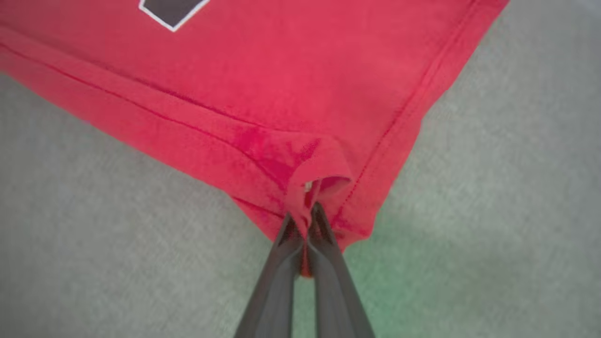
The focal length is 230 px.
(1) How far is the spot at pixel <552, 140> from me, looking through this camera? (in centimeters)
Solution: That's 15.4 cm.
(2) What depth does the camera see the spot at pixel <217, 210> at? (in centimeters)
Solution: I'd estimate 12.6 cm.
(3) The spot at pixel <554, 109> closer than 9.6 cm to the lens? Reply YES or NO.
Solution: NO
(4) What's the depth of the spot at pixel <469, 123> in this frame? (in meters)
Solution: Looks like 0.148 m.
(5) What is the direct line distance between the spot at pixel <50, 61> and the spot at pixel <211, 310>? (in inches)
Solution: ~6.8 in
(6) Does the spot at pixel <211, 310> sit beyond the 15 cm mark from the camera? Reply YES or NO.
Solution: NO
